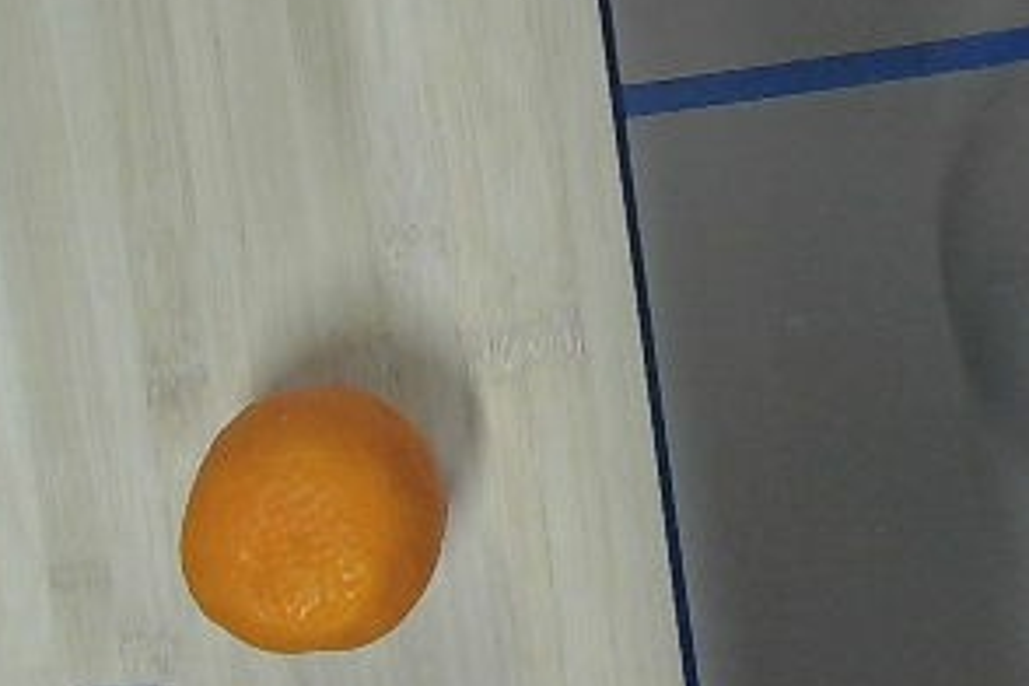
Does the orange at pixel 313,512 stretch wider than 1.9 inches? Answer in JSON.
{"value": true}
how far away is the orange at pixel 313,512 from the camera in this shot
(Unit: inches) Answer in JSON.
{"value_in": 16.6}
